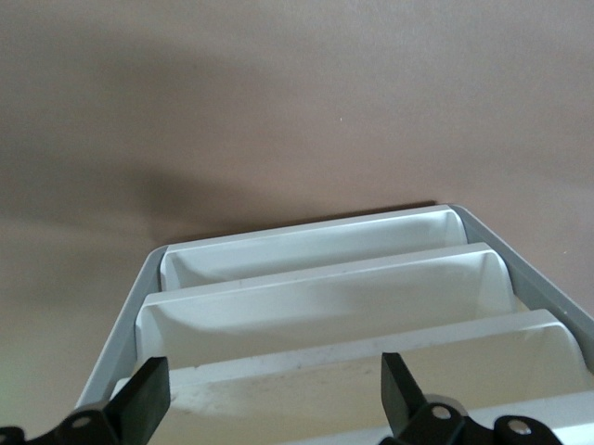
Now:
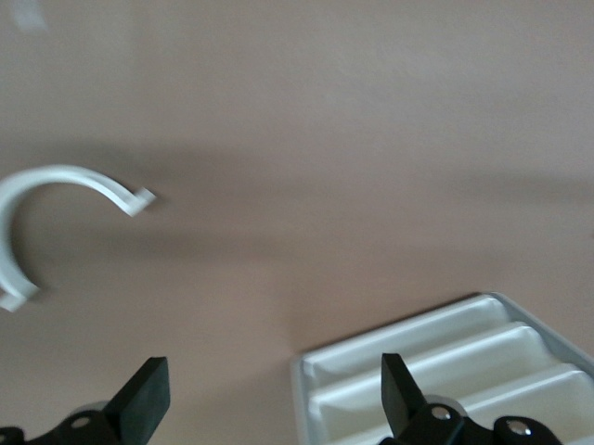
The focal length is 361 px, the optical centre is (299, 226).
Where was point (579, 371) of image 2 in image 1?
[556, 323]
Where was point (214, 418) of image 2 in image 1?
[37, 313]
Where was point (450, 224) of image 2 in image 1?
[417, 84]
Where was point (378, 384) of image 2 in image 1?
[250, 298]
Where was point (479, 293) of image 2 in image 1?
[436, 203]
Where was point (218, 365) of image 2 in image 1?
[36, 240]
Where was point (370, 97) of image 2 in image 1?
out of view
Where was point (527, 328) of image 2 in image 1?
[490, 254]
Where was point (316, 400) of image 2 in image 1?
[154, 305]
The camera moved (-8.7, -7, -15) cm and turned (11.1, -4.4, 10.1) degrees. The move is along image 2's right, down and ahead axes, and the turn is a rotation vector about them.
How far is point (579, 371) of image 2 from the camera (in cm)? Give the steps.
Match in image 1: (556, 323)
Lens distortion: small
Without the rotation = (556, 323) rotated by (-11.1, 4.4, -10.1) degrees = (641, 355)
Disparity in x = 641 - 579 = 62 px
Pixels from centre = 641 - 299 = 342 px
Depth = (focal length × move right - pixels from centre × move ahead) / disparity = (361 × (-8.7) - 342 × (-15)) / 62 = (-3140.7 - (-5130)) / 62 = 1989.3 / 62 = 32.1 cm
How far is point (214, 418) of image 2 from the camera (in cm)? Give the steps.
Match in image 1: (37, 313)
Lens distortion: small
Without the rotation = (37, 313) rotated by (-11.1, 4.4, -10.1) degrees = (84, 430)
Disparity in x = 84 - 214 = -130 px
Pixels from centre = 84 - 299 = -215 px
Depth = (focal length × move right - pixels from centre × move ahead) / disparity = (361 × (-8.7) - (-215) × (-15)) / (-130) = (-3140.7 - 3225) / (-130) = -6365.7 / (-130) = 49.0 cm
